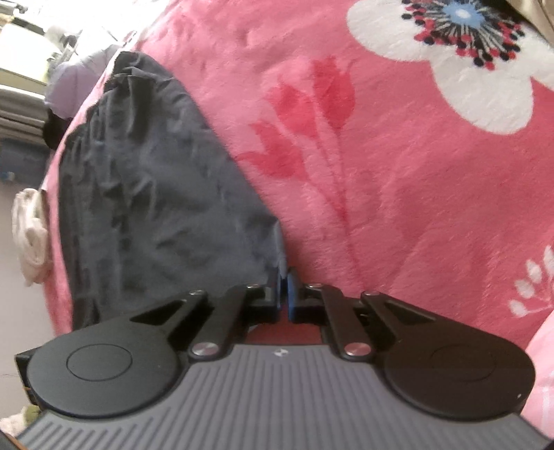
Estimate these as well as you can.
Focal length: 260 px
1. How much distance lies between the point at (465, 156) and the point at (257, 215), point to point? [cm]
Close to 15.7 centimetres.
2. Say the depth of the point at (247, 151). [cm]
About 22.4 centimetres.
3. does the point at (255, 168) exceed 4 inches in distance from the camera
yes
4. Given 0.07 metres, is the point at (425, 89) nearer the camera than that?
no
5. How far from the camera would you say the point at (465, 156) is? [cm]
14.0 centimetres.
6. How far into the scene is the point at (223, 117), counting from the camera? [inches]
It's about 9.6 inches away.
